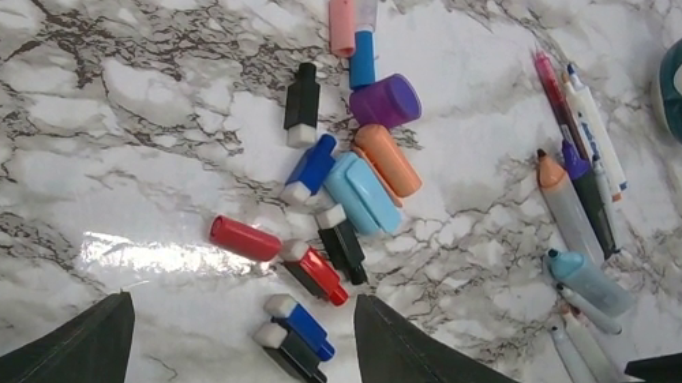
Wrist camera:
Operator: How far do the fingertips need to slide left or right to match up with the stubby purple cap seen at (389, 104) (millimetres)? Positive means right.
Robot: 68
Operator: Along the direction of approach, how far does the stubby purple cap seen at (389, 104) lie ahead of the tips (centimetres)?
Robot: 14.2
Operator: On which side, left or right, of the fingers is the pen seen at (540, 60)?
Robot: right
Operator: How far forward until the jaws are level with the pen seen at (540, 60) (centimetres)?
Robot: 26.7
